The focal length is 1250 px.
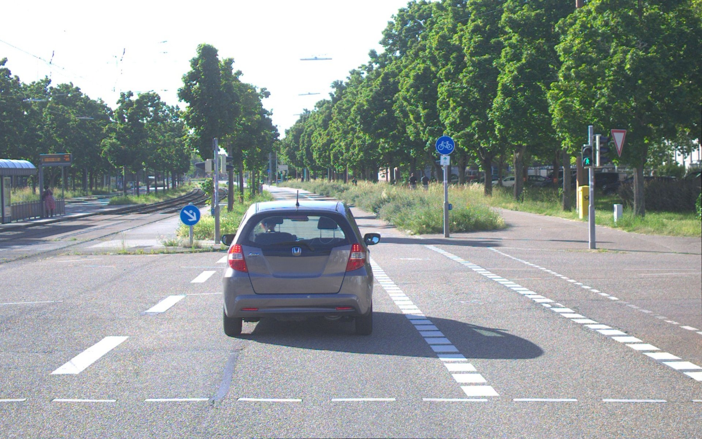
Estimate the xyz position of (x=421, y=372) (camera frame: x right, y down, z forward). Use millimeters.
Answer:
(659, 1415, 11350)

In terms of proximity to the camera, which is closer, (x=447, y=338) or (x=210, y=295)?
(x=447, y=338)

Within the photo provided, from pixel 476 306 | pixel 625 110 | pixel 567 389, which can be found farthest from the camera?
pixel 625 110

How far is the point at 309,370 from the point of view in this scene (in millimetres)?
11525

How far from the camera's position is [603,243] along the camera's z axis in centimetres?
3373

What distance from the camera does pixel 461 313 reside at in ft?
56.1

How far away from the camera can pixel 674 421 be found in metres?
8.96

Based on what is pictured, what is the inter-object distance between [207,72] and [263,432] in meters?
36.9

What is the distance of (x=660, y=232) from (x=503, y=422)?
30371 millimetres

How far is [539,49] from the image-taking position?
5508 cm

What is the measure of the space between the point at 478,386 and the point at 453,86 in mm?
58171

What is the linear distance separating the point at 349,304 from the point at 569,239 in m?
24.8

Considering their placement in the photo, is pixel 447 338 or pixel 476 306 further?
pixel 476 306

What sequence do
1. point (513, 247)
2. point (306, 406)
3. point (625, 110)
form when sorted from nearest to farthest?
point (306, 406)
point (513, 247)
point (625, 110)

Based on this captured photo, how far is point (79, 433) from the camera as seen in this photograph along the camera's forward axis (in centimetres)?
841

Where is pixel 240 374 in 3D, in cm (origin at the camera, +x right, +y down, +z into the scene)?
(-98, 144, 1136)

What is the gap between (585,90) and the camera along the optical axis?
142 feet

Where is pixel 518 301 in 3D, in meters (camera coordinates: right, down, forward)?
(2.53, 1.29, 18.71)

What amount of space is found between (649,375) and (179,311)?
8.17 metres

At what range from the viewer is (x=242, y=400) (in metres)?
9.80

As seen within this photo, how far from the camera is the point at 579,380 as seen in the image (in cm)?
1094

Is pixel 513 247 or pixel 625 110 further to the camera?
pixel 625 110

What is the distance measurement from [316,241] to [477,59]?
169ft
